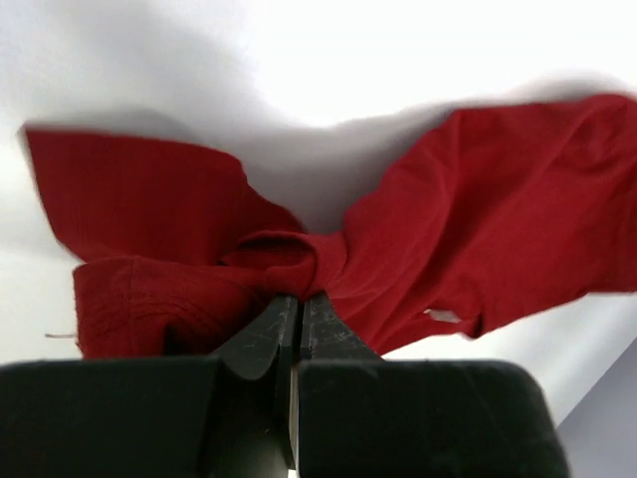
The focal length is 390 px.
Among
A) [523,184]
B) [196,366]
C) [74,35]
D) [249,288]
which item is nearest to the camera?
[196,366]

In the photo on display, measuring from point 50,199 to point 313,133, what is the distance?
14.5 centimetres

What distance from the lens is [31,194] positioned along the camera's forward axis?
0.630 feet

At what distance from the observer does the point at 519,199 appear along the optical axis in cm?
29.0

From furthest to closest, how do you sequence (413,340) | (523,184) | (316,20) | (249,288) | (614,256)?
(614,256) → (413,340) → (523,184) → (316,20) → (249,288)

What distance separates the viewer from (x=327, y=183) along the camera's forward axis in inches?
10.30

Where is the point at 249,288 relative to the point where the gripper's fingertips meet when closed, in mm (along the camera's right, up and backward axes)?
(-20, 1, 11)

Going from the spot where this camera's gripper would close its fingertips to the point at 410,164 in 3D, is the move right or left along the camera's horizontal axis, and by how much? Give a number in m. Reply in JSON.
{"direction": "right", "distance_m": 0.063}

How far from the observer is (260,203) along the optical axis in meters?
0.22

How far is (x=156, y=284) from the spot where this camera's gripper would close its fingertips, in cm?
5.4

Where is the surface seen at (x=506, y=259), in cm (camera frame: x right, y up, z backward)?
(16.3, -1.3, -34.2)

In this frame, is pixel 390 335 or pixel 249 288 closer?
pixel 249 288

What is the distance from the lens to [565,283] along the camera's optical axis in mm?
391

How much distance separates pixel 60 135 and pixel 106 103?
27 mm

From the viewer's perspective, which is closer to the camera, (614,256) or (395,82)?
(395,82)

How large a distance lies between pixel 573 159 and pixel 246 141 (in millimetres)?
277

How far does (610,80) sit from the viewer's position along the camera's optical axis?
0.33 meters

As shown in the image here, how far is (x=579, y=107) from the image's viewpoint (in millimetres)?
298

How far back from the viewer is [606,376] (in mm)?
728

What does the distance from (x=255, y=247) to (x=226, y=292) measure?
0.04 metres

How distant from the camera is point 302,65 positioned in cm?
21.7

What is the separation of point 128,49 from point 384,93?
146 millimetres

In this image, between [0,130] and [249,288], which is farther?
[0,130]

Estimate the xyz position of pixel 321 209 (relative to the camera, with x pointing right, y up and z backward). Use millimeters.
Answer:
(0, 24, -270)

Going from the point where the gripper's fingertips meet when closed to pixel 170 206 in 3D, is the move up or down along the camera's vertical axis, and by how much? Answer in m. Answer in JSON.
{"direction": "up", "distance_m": 0.036}

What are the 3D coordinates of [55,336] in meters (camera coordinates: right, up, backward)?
(-0.160, -0.055, -0.232)

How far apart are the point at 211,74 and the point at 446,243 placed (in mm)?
197
